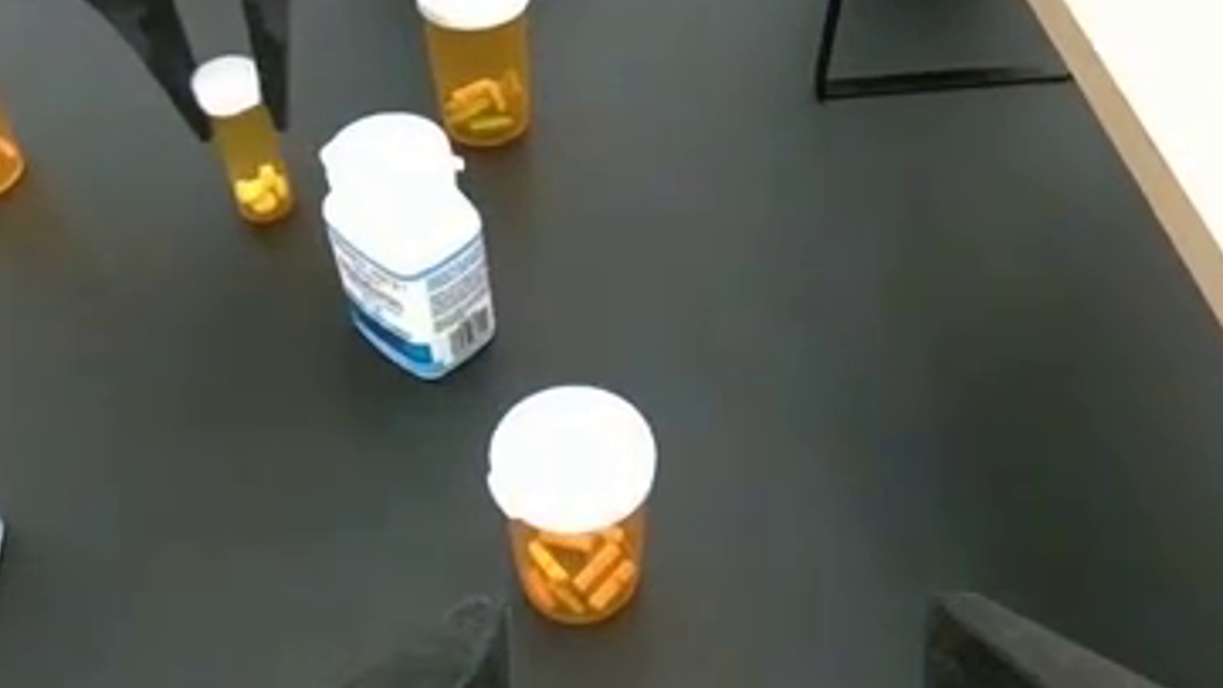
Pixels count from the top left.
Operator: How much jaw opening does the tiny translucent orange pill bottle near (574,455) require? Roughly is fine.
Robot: roughly 4 centimeters
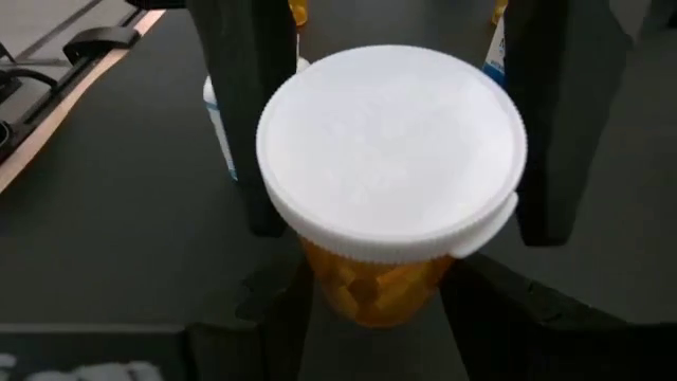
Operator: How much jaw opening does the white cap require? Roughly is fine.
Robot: roughly 5 centimeters
